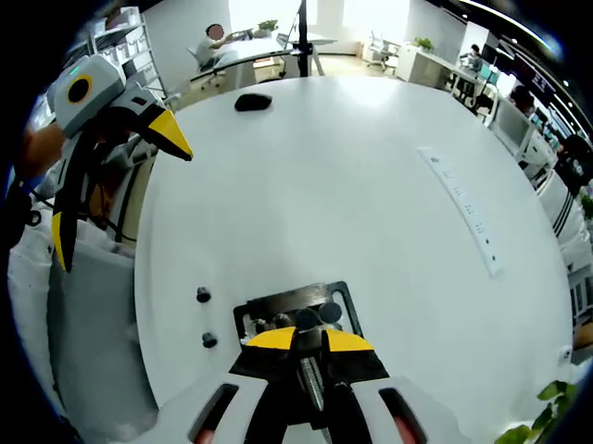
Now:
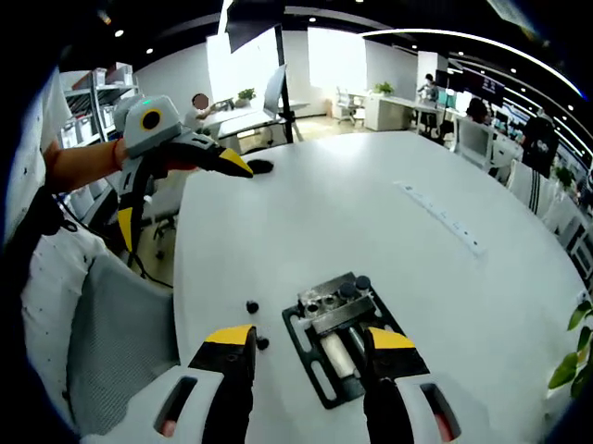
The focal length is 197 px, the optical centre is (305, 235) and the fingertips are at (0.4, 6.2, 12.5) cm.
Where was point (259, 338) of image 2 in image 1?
[206, 335]
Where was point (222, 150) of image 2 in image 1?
[160, 112]
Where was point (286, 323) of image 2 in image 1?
[237, 321]
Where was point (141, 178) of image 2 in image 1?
[78, 162]
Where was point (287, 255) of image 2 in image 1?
[257, 233]
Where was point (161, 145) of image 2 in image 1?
[99, 113]
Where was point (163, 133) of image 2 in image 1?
[98, 100]
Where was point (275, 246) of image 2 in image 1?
[246, 217]
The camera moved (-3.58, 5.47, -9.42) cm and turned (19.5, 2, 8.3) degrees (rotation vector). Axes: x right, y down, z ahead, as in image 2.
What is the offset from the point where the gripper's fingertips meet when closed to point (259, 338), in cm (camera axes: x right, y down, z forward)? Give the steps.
Same point in image 1: (206, 335)
Lens distortion: too large to triangulate
Depth: about 22.5 cm
Right of the camera: about -6.1 cm
Down from the camera: about 13.4 cm
Offset = (right, down, depth) - fingertips = (-6.1, 13.4, 22.5) - (0.4, 6.2, 12.5) = (-6.5, 7.2, 10.0) cm
Would closing now pinch that exact spot? no
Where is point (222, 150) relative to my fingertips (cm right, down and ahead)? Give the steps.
Same point in image 1: (160, 112)
Lens distortion: too large to triangulate
Depth: about 21.1 cm
Right of the camera: about -10.2 cm
Down from the camera: about -10.6 cm
Offset = (right, down, depth) - fingertips = (-10.2, -10.6, 21.1) - (0.4, 6.2, 12.5) = (-10.6, -16.8, 8.6) cm
Would closing now pinch that exact spot? no
